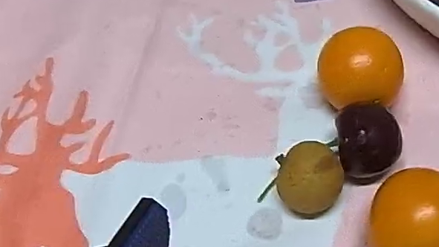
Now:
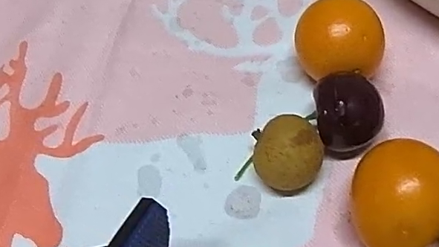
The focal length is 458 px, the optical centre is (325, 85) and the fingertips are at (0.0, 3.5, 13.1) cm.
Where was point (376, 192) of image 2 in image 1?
[393, 218]
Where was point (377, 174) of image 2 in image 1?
[394, 200]
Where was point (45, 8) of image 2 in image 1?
[68, 25]
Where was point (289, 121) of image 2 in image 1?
[311, 148]
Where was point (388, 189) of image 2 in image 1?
[405, 215]
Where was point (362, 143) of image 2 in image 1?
[380, 171]
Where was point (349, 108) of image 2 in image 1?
[369, 137]
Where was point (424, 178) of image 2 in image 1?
out of view
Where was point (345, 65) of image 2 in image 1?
[365, 95]
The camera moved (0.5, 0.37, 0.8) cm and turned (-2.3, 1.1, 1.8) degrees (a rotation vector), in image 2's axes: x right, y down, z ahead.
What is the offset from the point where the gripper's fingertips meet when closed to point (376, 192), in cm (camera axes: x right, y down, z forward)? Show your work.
In image 1: (393, 218)
Lens distortion: too large to triangulate
Depth by eye ≈ 13.3 cm
Right of the camera = (x - centre x) · depth / focal length = (376 - 325) · 13.3 / 458 = 1.5 cm
Down from the camera = (y - centre y) · depth / focal length = (192 - 85) · 13.3 / 458 = 3.1 cm
Offset = (right, down, depth) - fingertips = (1.5, 3.1, 13.3) - (0.0, 3.5, 13.1) = (1.5, -0.4, 0.2) cm
Between the fingers? yes
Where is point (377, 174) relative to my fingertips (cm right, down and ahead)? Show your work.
In image 1: (394, 200)
Lens distortion: too large to triangulate
Depth by eye ≈ 13.6 cm
Right of the camera = (x - centre x) · depth / focal length = (377 - 325) · 13.6 / 458 = 1.5 cm
Down from the camera = (y - centre y) · depth / focal length = (174 - 85) · 13.6 / 458 = 2.6 cm
Offset = (right, down, depth) - fingertips = (1.5, 2.6, 13.6) - (0.0, 3.5, 13.1) = (1.5, -0.9, 0.5) cm
Between the fingers? maybe
